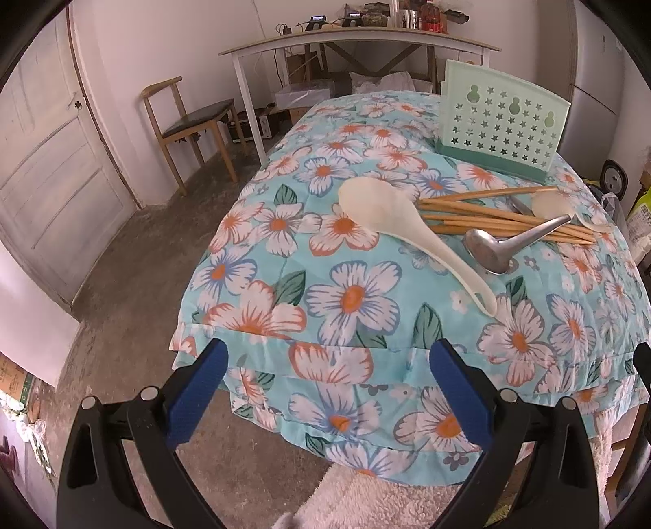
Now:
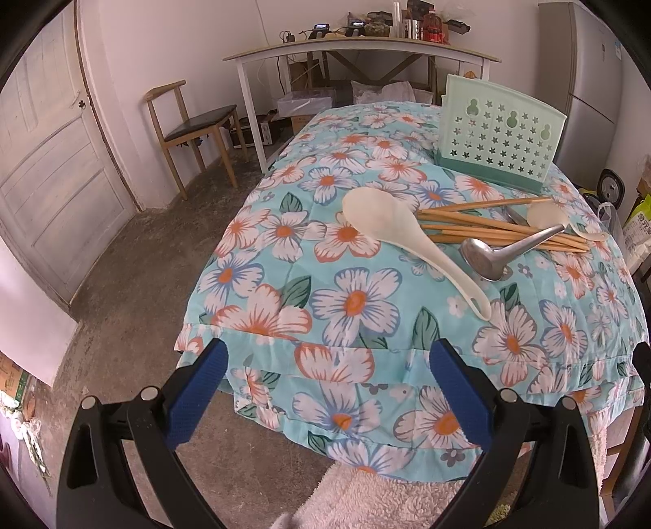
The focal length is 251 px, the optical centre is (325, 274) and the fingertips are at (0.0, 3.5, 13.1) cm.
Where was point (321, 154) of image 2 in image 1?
[317, 144]
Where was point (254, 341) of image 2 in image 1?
[248, 340]
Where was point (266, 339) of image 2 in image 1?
[259, 338]
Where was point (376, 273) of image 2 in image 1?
[374, 267]
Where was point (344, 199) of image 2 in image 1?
[340, 189]
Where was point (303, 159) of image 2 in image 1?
[299, 150]
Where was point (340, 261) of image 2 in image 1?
[336, 254]
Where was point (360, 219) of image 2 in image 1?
[357, 210]
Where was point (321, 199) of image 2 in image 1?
[316, 190]
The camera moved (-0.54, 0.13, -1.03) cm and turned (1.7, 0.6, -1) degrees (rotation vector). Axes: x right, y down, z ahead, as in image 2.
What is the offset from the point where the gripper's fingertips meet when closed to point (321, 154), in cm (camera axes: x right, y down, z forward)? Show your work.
In image 1: (317, 144)
Lens distortion: too large to triangulate
Depth ≈ 30.3 cm
Right of the camera ≈ -0.6 cm
Down from the camera ≈ -15.8 cm
From the fingertips = (right, down, depth) - fingertips = (-0.6, -15.8, 30.3) - (0.0, 3.5, 13.1) = (-0.6, -19.3, 17.2) cm
Is that point where the fingertips would close? no
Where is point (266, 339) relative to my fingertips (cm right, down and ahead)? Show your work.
In image 1: (259, 338)
Lens distortion: small
With the camera's turn undone = (259, 338) rotated by (-1.7, -0.6, 1) degrees = (254, 345)
Shift in x = 254 - 266 = -12 px
Pixels from centre = 254 - 325 = -71 px
Depth = (focal length * move right - pixels from centre * move ahead) / shift = (251 * (-0.54) - (-71) * (-1.03)) / (-12) = (-135.54 - 73.13) / (-12) = -208.67 / (-12) = 17.4 cm
Right of the camera ≈ -4.3 cm
Down from the camera ≈ 4.7 cm
From the fingertips = (right, down, depth) - fingertips = (-4.3, 4.7, 17.4) - (0.0, 3.5, 13.1) = (-4.3, 1.2, 4.3) cm
Is that point where the fingertips would close? no
